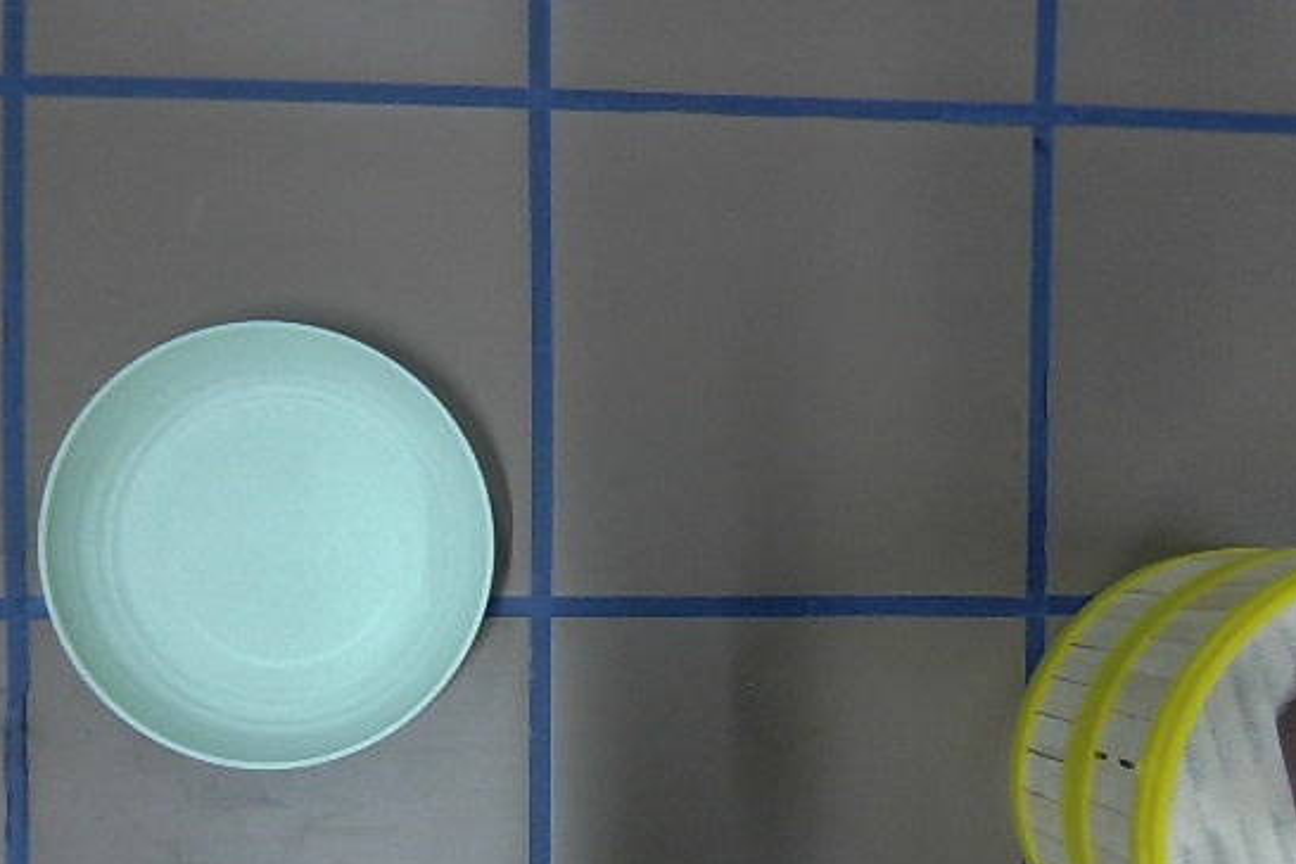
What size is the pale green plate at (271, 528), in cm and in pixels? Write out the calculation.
True span ≈ 20.0 cm
Opposite edges: (41, 545), (492, 545)
Span in the image = 492 - 41 = 451 px
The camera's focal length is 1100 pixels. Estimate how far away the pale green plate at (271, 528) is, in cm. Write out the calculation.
Depth = focal length · true span / span in the image = 1100 · 20.0 / 451 = 48.8 cm
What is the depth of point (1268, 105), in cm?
54.9
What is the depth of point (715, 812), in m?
0.54
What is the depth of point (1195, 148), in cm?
54.6
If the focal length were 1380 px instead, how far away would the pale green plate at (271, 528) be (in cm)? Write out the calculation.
Depth = focal length · true span / span in the image = 1380 · 20.0 / 451 = 61.2 cm
